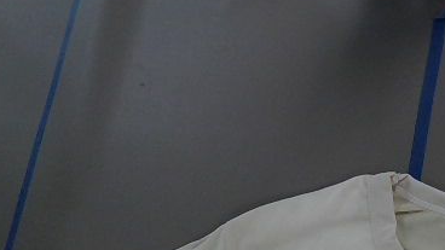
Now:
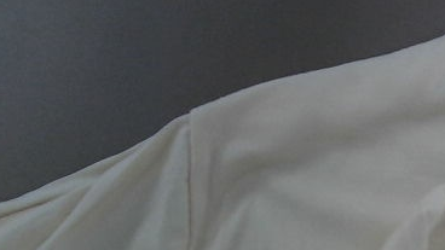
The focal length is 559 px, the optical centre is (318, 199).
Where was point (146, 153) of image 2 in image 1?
[209, 241]
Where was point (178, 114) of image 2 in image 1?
[225, 218]
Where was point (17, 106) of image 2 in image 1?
[155, 212]
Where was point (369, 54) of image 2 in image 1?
[311, 188]
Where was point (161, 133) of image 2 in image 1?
[215, 231]
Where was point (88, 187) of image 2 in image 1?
out of view
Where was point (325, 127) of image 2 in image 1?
[288, 228]
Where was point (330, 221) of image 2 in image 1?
out of view
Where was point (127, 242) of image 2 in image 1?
out of view
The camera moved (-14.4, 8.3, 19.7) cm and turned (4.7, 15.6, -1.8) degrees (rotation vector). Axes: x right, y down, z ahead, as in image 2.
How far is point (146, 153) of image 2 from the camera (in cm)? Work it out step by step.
Same point in image 1: (209, 241)
Lens distortion: small
With the camera's turn undone = (209, 241) rotated by (-4.7, -15.6, 1.8) degrees = (33, 288)
Disparity in y = 288 − 153 = 135 px
Pixels from centre = 288 − 199 = 89 px
Depth = (focal length × move down − pixels from centre × move ahead) / disparity = (559 × 8.3 − 89 × 19.7) / 135 = (4639.7 − 1753.3) / 135 = 2886.4 / 135 = 21.4 cm
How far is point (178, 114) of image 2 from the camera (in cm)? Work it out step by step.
Same point in image 1: (225, 218)
Lens distortion: small
With the camera's turn undone = (225, 218) rotated by (-4.7, -15.6, 1.8) degrees = (54, 262)
Disparity in y = 262 − 114 = 148 px
Pixels from centre = 262 − 199 = 63 px
Depth = (focal length × move down − pixels from centre × move ahead) / disparity = (559 × 8.3 − 63 × 19.7) / 148 = (4639.7 − 1241.1) / 148 = 3398.6 / 148 = 23.0 cm
